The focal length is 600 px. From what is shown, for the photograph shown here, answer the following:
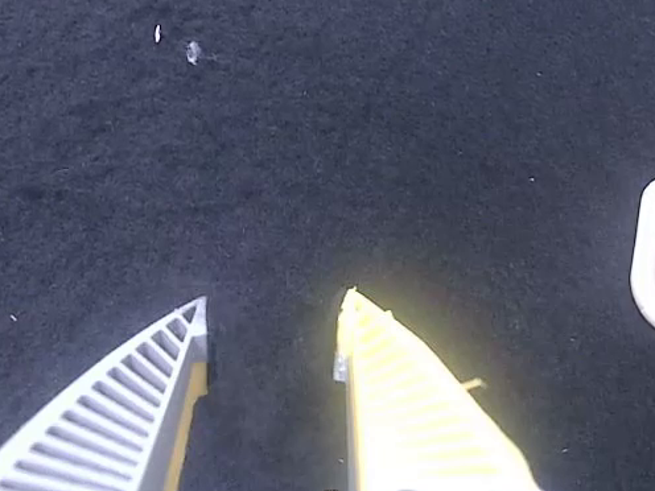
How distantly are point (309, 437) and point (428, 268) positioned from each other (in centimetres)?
6.9

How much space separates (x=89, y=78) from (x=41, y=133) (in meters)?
0.03

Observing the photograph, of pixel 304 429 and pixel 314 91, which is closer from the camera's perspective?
pixel 304 429

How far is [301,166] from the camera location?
0.21 metres

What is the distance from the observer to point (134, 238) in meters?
0.19

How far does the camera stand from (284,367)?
0.584 feet

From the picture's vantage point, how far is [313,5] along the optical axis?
0.817ft

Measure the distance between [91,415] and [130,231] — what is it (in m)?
0.10

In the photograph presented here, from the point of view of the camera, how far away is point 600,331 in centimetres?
20.9

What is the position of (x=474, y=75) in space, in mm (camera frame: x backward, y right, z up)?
(-251, 60, 70)

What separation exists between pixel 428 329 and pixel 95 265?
10.6 centimetres

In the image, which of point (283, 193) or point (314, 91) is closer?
point (283, 193)

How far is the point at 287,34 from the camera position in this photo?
238mm

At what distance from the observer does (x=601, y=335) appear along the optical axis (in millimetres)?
208

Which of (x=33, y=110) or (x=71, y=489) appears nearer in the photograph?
(x=71, y=489)

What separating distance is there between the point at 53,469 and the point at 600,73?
26.3cm

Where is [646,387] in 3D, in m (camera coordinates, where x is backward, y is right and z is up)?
(-0.204, 0.101, -0.045)

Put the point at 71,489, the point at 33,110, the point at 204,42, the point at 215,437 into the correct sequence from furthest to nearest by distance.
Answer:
1. the point at 204,42
2. the point at 33,110
3. the point at 215,437
4. the point at 71,489

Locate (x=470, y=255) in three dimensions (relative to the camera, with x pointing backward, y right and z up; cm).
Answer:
(-21.1, 4.9, -0.3)

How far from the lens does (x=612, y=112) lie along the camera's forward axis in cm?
25.8

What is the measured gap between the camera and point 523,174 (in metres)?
0.23

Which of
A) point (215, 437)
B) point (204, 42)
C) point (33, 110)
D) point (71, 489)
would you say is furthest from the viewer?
point (204, 42)

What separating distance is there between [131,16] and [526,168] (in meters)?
0.16
